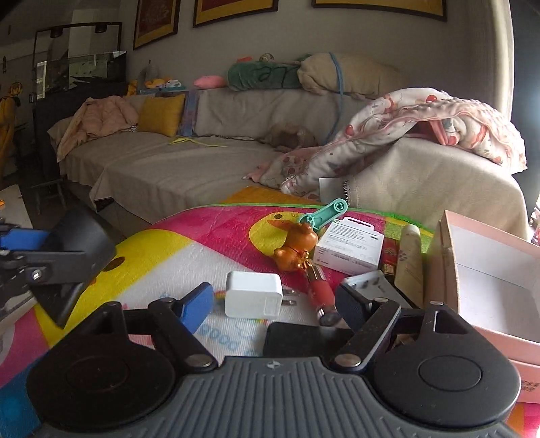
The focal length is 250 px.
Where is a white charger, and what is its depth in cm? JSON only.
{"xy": [253, 295], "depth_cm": 18.1}
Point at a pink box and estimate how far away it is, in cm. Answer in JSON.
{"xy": [484, 271], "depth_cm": 24.1}
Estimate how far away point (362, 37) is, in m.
0.890
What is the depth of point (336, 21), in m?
0.911
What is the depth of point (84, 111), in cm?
137.5
